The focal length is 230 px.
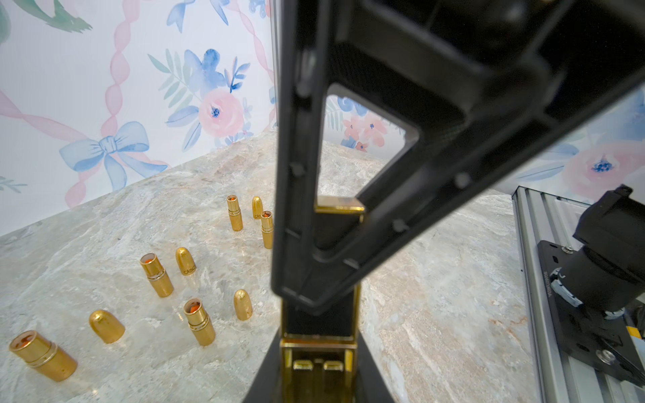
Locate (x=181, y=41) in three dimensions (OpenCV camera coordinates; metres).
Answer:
(-0.302, -0.336, 0.500)

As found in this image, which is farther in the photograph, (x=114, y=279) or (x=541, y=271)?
(x=541, y=271)

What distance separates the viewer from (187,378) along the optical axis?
0.225 metres

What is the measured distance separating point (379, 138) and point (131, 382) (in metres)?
0.683

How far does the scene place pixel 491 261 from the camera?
1.185 feet

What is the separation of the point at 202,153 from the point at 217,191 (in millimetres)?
210

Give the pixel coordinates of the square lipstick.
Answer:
[319, 314]

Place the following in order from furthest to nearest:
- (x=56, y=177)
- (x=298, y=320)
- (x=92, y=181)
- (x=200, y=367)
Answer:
(x=92, y=181), (x=56, y=177), (x=200, y=367), (x=298, y=320)

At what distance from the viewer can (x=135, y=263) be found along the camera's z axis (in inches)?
13.08

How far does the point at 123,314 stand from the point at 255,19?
0.704m

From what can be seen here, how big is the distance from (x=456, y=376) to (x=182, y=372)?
283 mm

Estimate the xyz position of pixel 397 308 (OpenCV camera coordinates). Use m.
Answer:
(0.103, 0.126, 0.293)

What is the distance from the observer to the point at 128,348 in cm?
24.4

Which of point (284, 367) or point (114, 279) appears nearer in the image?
point (284, 367)

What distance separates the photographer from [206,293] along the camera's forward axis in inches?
11.82

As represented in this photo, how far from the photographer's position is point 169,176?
51.6cm

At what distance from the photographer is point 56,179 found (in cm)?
40.5

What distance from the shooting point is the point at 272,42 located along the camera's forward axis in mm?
692
